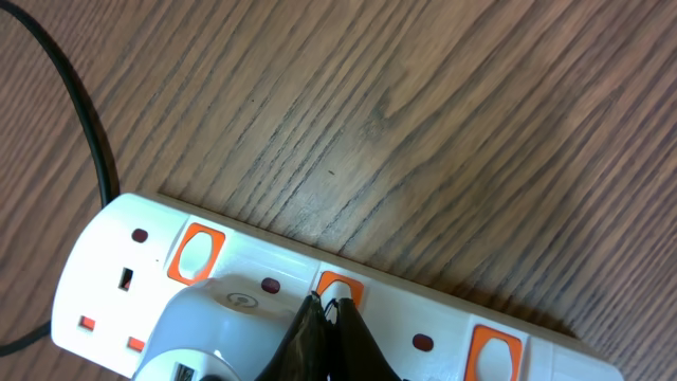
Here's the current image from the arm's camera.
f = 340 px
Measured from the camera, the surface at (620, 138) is 13cm away.
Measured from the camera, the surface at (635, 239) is 13cm away.
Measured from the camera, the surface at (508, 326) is 12cm away.
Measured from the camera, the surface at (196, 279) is 13cm away.
